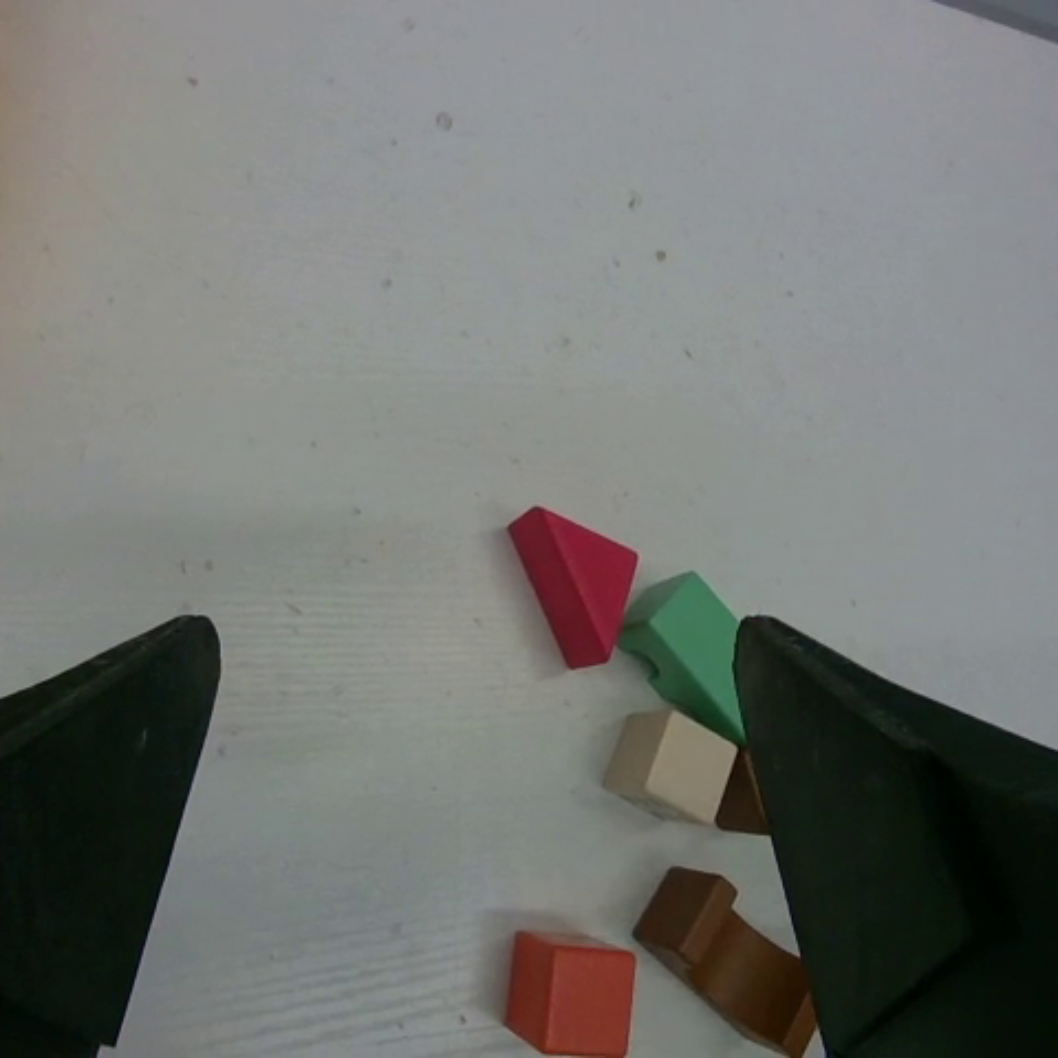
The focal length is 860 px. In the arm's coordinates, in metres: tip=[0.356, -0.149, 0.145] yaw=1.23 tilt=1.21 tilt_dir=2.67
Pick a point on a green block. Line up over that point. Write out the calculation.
Green block: pixel (679, 627)
Where the gripper would land: (324, 756)
Offset right in the picture: about 0.117 m
Offset up in the picture: about 0.047 m
Picture right, in the arm's axes = (cos(yaw), sin(yaw)) = (cos(1.23), sin(1.23)) = (0.334, 0.942)
Picture up, in the arm's axes = (-sin(yaw), cos(yaw)) = (-0.942, 0.334)
Move = offset right * picture right + offset up * picture up = 0.117 * (0.334, 0.942) + 0.047 * (-0.942, 0.334) = (-0.005, 0.126) m
Target = tip + move = (0.356, -0.149) + (-0.005, 0.126) = (0.351, -0.023) m
Length of the move = sqrt((-0.005)^2 + 0.126^2) = 0.126 m
Lined up before moving (within 0.02 m)? 0.126 >= 0.02, so no
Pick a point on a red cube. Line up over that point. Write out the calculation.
Red cube: pixel (571, 981)
Where the gripper would land: (324, 756)
Offset right in the picture: about 0.076 m
Offset up in the picture: about -0.067 m
Picture right, in the arm's axes = (cos(yaw), sin(yaw)) = (cos(1.23), sin(1.23)) = (0.334, 0.942)
Picture up, in the arm's axes = (-sin(yaw), cos(yaw)) = (-0.942, 0.334)
Move = offset right * picture right + offset up * picture up = 0.076 * (0.334, 0.942) + (-0.067) * (-0.942, 0.334) = (0.088, 0.049) m
Target = tip + move = (0.356, -0.149) + (0.088, 0.049) = (0.444, -0.100) m
Length of the move = sqrt(0.088^2 + 0.049^2) = 0.101 m
Lined up before moving (within 0.02 m)? 0.101 >= 0.02, so no
